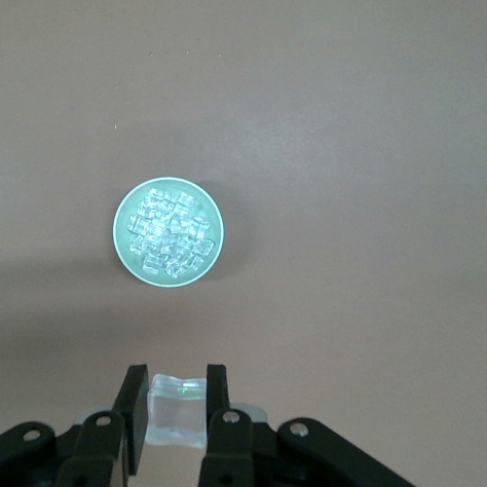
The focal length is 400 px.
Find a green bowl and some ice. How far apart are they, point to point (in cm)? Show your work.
Green bowl: pixel (205, 209), depth ≈ 50.9 cm
Ice: pixel (176, 400), depth ≈ 15.6 cm
Difference in the image plane ≈ 10.5 cm
Depth difference = 50.9 - 15.6 = 35.3 cm
Total distance = √(difference in the image plane² + depth difference²) = √(10.5² + 35.3²) = 36.8 cm
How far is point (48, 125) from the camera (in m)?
0.522
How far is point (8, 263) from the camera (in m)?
0.546
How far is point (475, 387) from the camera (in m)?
0.560
